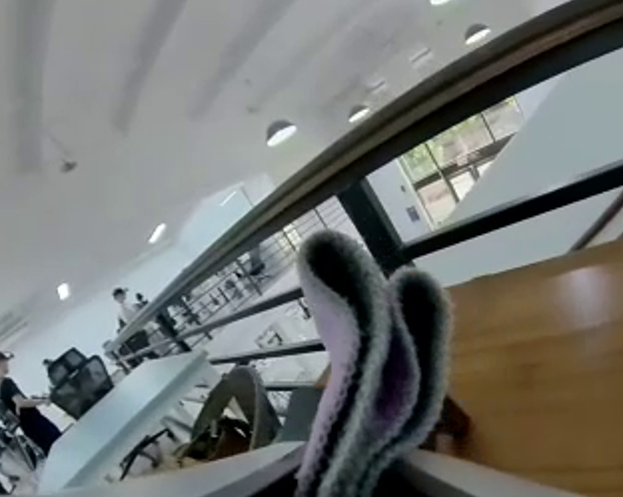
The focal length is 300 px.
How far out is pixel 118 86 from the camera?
3.849 m

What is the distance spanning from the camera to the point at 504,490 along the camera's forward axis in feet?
0.176

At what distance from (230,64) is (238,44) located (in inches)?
15.73

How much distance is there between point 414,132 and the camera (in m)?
0.487

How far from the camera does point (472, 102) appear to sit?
41.6 cm

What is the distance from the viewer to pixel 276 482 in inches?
2.63

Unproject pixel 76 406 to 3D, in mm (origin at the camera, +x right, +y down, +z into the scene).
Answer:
(-2285, 1394, 2292)

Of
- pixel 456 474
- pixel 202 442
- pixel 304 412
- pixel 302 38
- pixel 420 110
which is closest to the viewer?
pixel 456 474

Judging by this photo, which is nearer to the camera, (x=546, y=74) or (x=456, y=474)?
(x=456, y=474)

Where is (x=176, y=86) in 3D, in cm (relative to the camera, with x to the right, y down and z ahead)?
(-217.1, -263.3, 459.1)

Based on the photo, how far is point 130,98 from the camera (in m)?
4.211

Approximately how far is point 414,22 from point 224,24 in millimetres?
3203

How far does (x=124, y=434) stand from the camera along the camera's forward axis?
779 millimetres

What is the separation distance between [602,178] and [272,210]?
651 mm

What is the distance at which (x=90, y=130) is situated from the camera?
4.165 meters

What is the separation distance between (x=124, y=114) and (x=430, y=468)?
571.3cm

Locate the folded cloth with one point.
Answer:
(368,342)

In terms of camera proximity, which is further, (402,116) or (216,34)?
(216,34)
